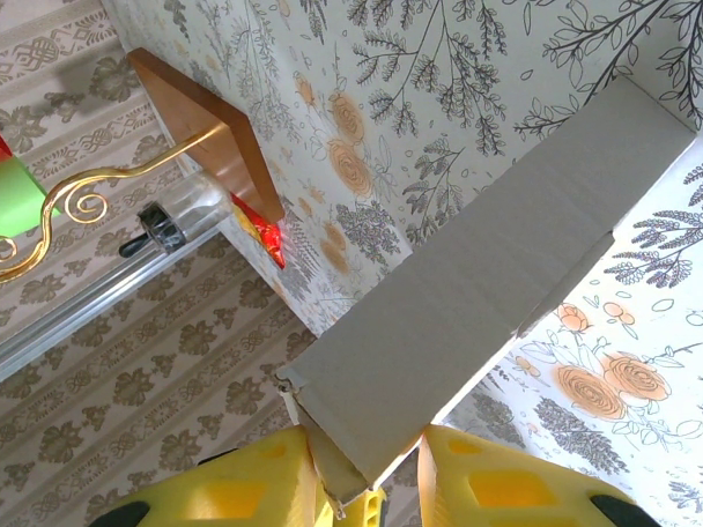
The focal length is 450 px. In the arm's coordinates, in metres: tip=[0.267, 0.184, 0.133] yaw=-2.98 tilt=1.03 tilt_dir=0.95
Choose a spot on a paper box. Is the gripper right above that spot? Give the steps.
Paper box: at (397, 363)
Where the gripper would land: (683, 152)
Gap right in the image ≈ -0.007 m
Gap up in the image ≈ 0.010 m (measured parallel to the ground, though from here the point appears below the landing spot)
Image right, in the arm's axes = (cos(yaw), sin(yaw)) = (cos(-2.98), sin(-2.98)) = (-0.987, -0.161)
Image up, in the arm's axes = (-sin(yaw), cos(yaw)) = (0.161, -0.987)
Move = gap right × image right + gap up × image up = -0.007 × (-0.987, -0.161) + 0.010 × (0.161, -0.987) = (0.009, -0.009) m
Target = tip + move = (0.267, 0.184) + (0.009, -0.009) = (0.276, 0.175) m
Length of the move = √(0.009² + (-0.009)²) = 0.013 m
Lined up (within 0.02 m)? 0.013 < 0.02, so yes
